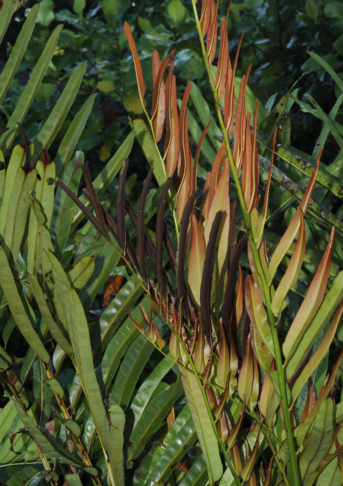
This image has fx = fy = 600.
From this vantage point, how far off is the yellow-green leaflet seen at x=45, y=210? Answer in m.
The yellow-green leaflet seen at x=45, y=210 sits about 0.989 m away.
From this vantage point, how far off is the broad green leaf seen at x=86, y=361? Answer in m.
The broad green leaf seen at x=86, y=361 sits about 0.862 m away.
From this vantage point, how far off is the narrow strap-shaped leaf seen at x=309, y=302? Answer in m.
The narrow strap-shaped leaf seen at x=309, y=302 sits about 0.768 m away.
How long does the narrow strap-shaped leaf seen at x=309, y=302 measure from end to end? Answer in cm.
close to 18.3 cm
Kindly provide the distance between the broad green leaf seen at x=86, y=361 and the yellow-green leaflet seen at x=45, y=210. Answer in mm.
It comes to 273 mm.
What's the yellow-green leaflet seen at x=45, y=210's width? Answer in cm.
Probably around 3.4 cm.
